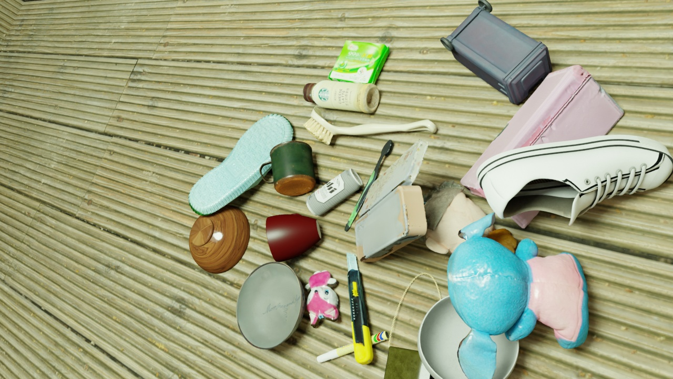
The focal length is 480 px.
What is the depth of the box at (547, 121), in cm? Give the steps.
Edge pixels: (586, 70), (479, 196)
Physical size ≈ 25.3 cm
Apparent size = √((586 - 479)² + (196 - 70)²) = 165 px
Distance = focal length · physical size / apparent size = 480 · 25.3 / 165 = 73.6 cm
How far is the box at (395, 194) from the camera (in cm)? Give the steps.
Edge pixels: (426, 142), (361, 261)
Physical size ≈ 21.3 cm
Apparent size = √((426 - 361)² + (261 - 142)²) = 136 px
Distance = focal length · physical size / apparent size = 480 · 21.3 / 136 = 75.2 cm
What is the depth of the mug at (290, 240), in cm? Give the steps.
Edge pixels: (266, 237), (321, 237)
Physical size ≈ 10.2 cm
Apparent size = 321 - 266 = 55 px
Distance = focal length · physical size / apparent size = 480 · 10.2 / 55 = 89.0 cm
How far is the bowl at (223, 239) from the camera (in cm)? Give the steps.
Edge pixels: (224, 207), (224, 272)
Physical size ≈ 13.4 cm
Apparent size = 272 - 207 = 65 px
Distance = focal length · physical size / apparent size = 480 · 13.4 / 65 = 99.0 cm
